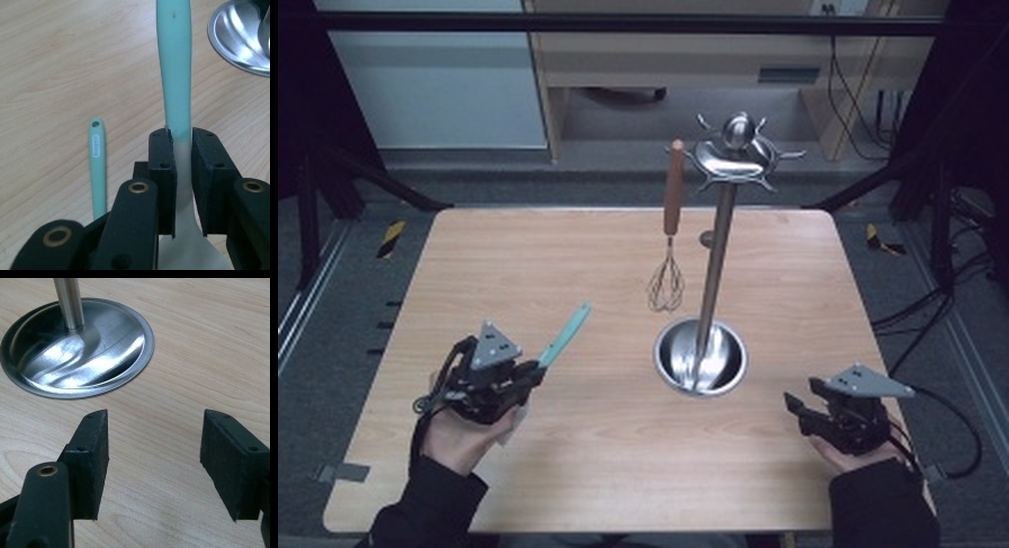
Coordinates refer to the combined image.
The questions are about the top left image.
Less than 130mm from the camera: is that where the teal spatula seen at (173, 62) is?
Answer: yes
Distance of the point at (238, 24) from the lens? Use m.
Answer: 0.291m
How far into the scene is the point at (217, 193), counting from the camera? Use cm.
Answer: 7.4cm
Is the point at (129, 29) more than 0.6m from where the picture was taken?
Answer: no
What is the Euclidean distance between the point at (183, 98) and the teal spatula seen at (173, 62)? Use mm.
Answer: 14mm
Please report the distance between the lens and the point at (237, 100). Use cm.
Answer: 24.6cm
